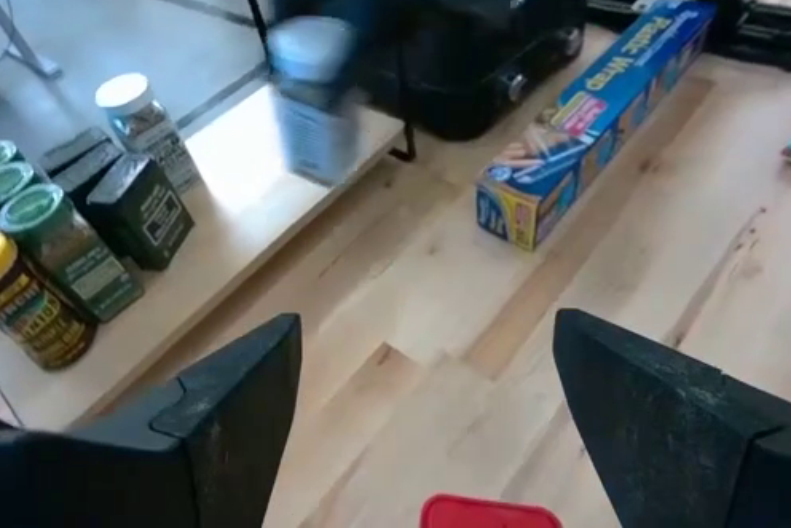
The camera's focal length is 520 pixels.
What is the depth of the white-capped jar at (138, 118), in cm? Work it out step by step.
Actual size ≈ 11.1 cm
Edges: (114, 78), (182, 190)
Apparent size = √((182 - 114)² + (190 - 78)²) = 131 px
Depth = focal length × actual size / apparent size = 520 × 11.1 / 131 = 44.1 cm
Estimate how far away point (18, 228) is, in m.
0.332
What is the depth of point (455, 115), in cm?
52.6
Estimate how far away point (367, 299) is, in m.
0.435
